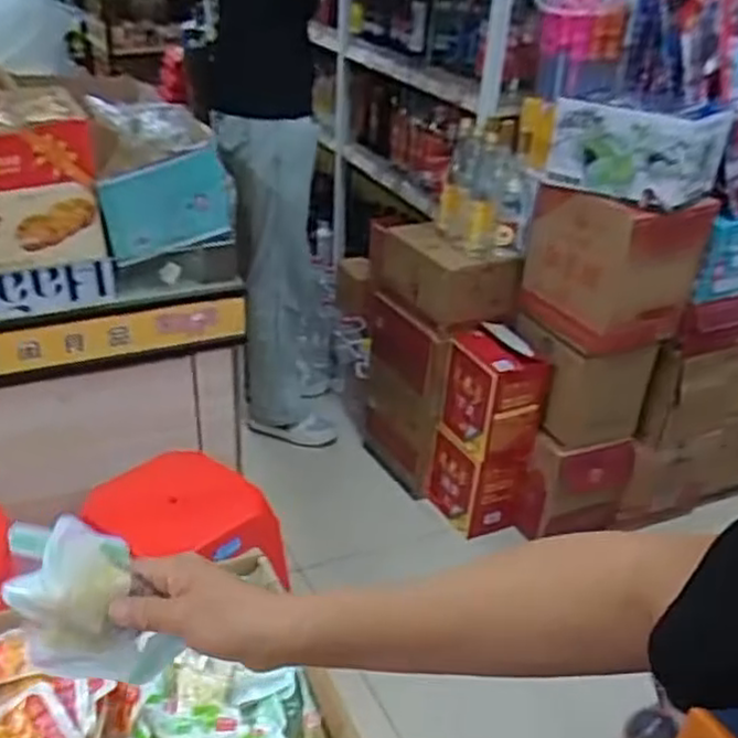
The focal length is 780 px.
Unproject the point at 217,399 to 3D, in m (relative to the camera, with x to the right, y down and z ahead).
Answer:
(-0.316, 0.067, 1.622)

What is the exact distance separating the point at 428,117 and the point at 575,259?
2.540 feet

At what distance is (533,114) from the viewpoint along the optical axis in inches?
78.96

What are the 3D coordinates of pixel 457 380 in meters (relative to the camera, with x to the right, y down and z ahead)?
(0.209, 0.037, 1.985)

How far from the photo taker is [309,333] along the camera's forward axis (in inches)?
110.25

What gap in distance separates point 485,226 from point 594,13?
481 mm

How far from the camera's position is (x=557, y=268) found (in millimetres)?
1935

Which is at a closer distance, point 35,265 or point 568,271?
point 35,265

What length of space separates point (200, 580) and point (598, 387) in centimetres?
166.6

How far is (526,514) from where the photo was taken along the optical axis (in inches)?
82.54

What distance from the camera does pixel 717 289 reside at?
6.417 ft

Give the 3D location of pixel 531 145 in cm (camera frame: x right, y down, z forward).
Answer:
(35.6, -48.9, 196.8)

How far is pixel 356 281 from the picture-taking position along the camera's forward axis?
9.162 feet

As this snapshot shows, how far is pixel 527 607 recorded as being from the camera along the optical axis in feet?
1.45

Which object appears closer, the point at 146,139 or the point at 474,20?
the point at 146,139

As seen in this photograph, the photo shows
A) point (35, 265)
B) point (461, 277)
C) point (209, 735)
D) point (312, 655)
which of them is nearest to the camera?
point (312, 655)

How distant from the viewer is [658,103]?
6.382 feet

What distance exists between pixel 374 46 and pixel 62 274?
5.741 feet

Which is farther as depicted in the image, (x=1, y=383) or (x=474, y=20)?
(x=474, y=20)

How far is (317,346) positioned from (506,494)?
40.46 inches

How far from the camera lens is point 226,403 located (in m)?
1.64

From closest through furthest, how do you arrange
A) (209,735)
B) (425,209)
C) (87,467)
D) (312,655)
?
(312,655)
(209,735)
(87,467)
(425,209)

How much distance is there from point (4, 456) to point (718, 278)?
159.7cm
